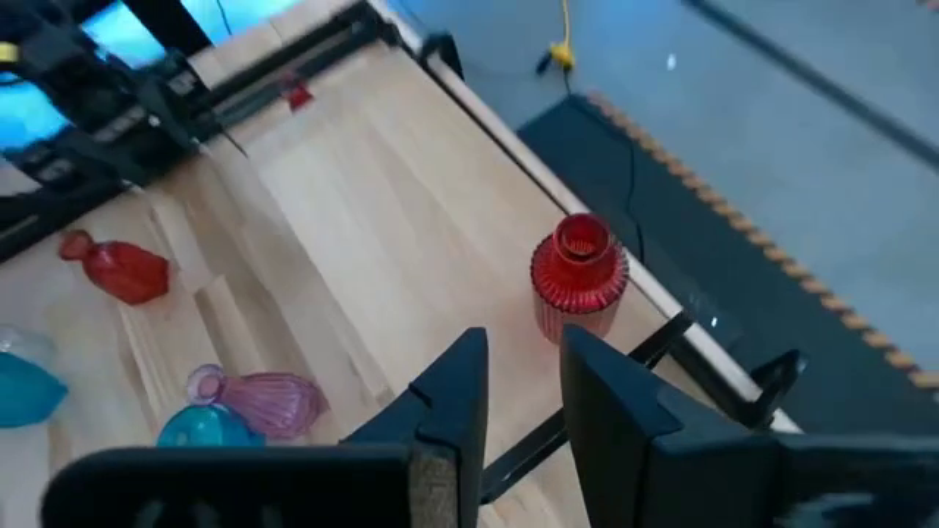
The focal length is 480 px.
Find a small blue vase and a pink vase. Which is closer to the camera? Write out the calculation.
Small blue vase: pixel (34, 393), depth: about 52.5 cm
Pink vase: pixel (275, 398), depth: about 45.3 cm
Compare the depths: 45.3 < 52.5
Closer to the camera: pink vase
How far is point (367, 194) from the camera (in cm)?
43.9
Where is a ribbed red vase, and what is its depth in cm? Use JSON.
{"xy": [578, 258], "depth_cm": 25.1}
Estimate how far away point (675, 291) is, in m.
0.888
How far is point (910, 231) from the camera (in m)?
1.365
